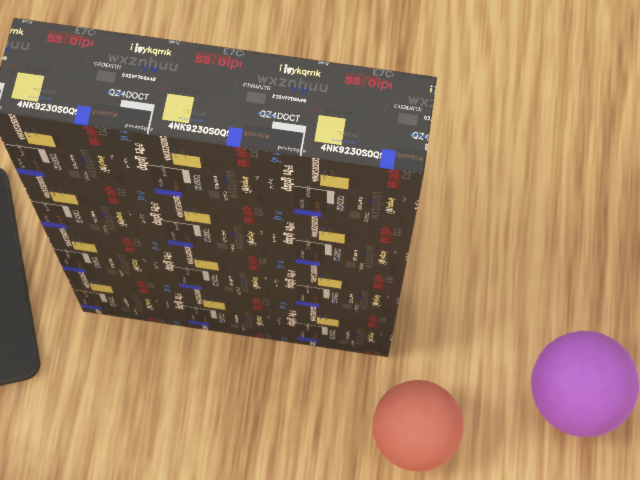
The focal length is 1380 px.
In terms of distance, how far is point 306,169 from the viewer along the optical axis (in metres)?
0.648

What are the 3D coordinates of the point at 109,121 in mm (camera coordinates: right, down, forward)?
(-98, -55, 640)

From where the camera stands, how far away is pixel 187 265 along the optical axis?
0.799 metres

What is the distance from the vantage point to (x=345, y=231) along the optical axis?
71.3 cm

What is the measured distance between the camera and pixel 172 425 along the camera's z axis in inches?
35.00

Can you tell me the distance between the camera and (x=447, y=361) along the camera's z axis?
0.907 meters

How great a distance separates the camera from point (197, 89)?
2.121 feet

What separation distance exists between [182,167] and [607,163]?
396 millimetres

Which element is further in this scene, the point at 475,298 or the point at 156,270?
the point at 475,298

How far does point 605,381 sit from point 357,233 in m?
0.215

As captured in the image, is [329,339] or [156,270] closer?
[156,270]

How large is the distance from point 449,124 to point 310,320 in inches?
7.76

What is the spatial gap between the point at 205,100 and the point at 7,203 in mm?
334

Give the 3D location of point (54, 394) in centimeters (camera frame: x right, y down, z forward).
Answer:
(-17.2, 10.0, 89.6)

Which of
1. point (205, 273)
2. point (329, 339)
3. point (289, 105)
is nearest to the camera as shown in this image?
point (289, 105)

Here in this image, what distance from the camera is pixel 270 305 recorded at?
84.4cm

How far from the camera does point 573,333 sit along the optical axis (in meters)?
0.863

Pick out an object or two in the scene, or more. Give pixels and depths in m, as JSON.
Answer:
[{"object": "ball", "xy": [585, 384], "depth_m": 0.835}]
